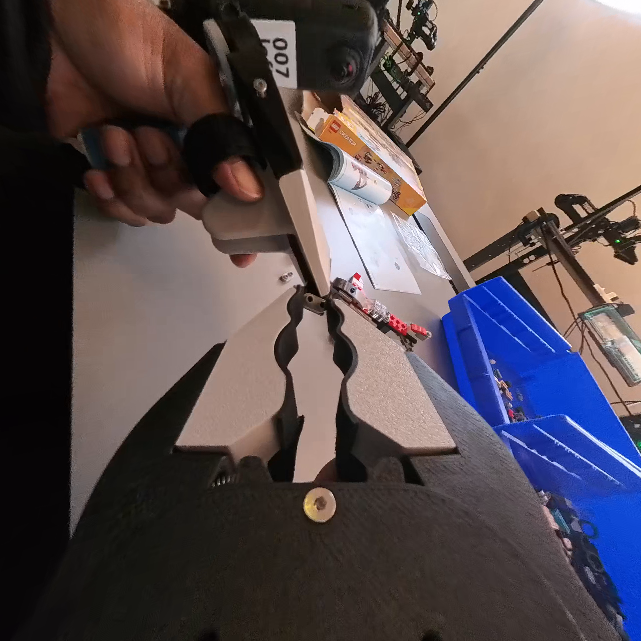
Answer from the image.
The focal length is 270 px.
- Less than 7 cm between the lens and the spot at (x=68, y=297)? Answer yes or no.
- no
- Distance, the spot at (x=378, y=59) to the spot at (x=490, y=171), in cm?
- approximately 136.0 cm
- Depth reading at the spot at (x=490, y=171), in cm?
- approximately 247.3 cm
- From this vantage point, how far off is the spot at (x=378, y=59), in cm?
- approximately 217.5 cm
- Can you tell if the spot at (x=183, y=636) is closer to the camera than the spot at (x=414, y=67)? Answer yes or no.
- yes
